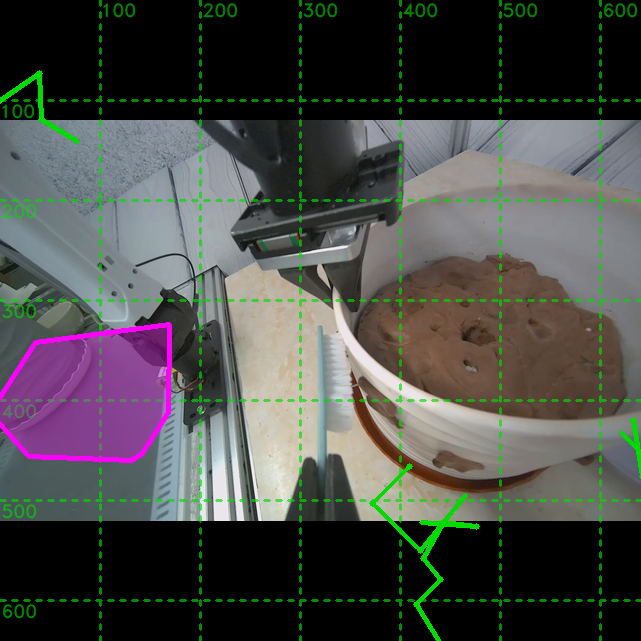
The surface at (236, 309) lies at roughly forty-nine centimetres from the camera.
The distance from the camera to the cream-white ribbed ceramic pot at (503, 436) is ten centimetres.
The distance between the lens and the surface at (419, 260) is twenty-three centimetres.
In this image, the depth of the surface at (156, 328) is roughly thirty centimetres.
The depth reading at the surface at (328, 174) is eleven centimetres.
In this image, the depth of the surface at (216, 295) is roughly fifty-three centimetres.
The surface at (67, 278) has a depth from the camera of twenty-three centimetres.
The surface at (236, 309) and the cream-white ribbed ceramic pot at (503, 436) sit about forty-seven centimetres from each other.
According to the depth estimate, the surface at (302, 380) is thirty-four centimetres from the camera.
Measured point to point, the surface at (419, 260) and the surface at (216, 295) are forty-five centimetres apart.
